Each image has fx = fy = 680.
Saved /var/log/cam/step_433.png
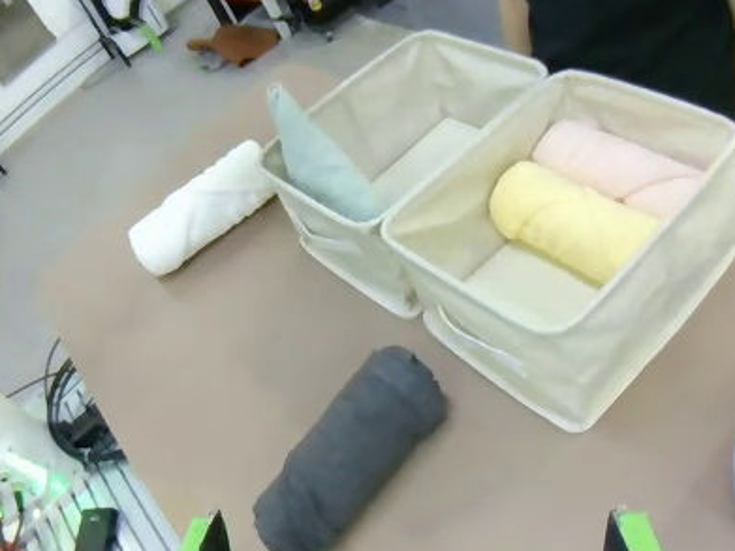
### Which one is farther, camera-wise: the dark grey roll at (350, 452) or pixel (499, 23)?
pixel (499, 23)

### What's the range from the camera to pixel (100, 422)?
96.0cm

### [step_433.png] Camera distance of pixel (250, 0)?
342.6cm

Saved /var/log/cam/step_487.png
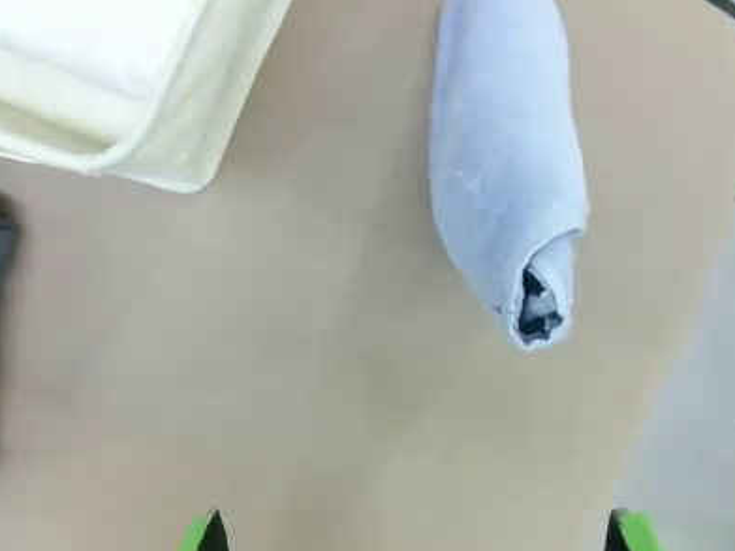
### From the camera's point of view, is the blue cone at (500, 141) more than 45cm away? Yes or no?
no

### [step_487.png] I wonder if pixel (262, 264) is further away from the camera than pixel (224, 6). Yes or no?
yes

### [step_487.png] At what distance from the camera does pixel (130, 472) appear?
42.9cm

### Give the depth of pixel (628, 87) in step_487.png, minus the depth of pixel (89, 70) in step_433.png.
-357.2cm

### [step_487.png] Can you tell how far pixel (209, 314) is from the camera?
42.1cm

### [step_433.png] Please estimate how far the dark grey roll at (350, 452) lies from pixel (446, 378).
13.7cm

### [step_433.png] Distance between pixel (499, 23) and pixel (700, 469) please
257.0cm

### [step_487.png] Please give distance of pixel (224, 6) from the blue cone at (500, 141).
13.9cm

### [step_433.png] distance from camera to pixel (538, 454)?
56.6cm

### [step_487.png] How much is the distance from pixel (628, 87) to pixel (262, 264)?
26.2cm

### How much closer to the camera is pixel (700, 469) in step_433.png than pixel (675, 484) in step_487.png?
89.9cm

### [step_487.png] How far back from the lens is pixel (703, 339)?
137.2cm

